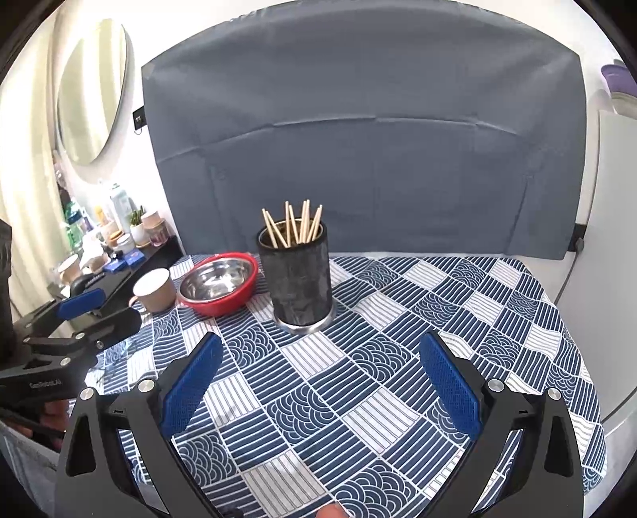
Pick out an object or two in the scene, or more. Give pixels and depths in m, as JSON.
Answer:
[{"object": "black cylindrical holder", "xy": [299, 279], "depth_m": 0.347}, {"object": "beige mug", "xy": [155, 289], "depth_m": 0.437}]

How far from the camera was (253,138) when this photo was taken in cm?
46.6

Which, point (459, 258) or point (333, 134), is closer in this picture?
point (333, 134)

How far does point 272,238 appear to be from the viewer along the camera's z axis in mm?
385

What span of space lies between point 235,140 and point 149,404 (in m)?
0.543

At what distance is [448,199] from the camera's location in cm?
46.3

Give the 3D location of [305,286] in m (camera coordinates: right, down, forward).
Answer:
(-0.017, 0.031, 0.357)

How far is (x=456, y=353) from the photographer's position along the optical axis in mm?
314

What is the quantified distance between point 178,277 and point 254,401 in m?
0.441

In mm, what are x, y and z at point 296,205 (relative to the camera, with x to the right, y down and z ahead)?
(-49, -136, 543)

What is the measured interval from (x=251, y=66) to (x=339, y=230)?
16.85 inches

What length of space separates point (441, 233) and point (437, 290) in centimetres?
14.5

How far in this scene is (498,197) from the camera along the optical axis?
0.426m

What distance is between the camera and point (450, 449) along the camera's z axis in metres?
0.201

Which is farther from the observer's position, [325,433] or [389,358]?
[389,358]

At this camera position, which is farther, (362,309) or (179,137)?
(179,137)

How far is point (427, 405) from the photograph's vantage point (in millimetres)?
262

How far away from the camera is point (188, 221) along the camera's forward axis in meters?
0.627
